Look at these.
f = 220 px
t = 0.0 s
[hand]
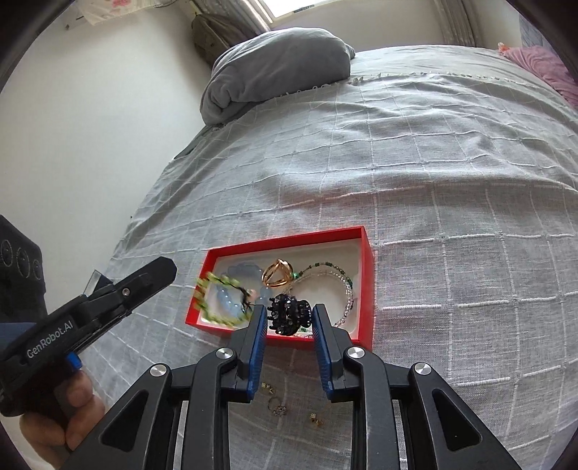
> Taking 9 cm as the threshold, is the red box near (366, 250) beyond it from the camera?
yes
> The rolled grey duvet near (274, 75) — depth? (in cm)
53.8 cm
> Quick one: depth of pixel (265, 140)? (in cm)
47.8 cm
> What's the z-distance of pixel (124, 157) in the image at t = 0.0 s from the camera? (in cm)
105.4 cm
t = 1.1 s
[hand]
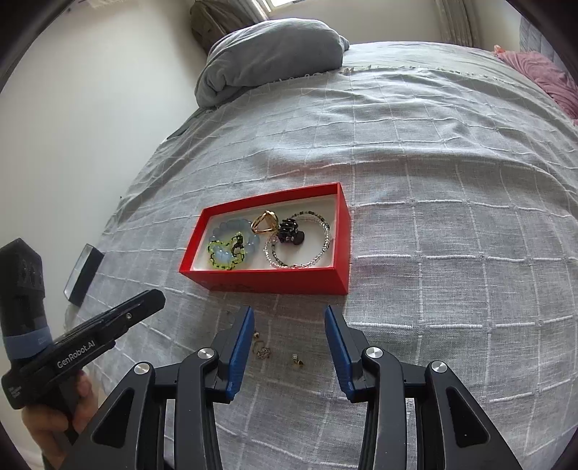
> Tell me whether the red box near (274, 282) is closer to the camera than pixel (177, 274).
yes
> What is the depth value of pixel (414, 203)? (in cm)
22.2 cm
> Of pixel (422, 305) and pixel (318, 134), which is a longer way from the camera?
pixel (318, 134)
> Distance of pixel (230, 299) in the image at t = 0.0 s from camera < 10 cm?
no
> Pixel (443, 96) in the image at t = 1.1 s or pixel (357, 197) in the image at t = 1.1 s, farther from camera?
pixel (443, 96) in the image at t = 1.1 s
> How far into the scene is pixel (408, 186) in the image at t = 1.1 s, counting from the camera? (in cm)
23.3 cm
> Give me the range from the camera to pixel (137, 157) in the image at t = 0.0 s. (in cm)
114.0 cm
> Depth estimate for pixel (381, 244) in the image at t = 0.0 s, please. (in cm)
21.8 cm
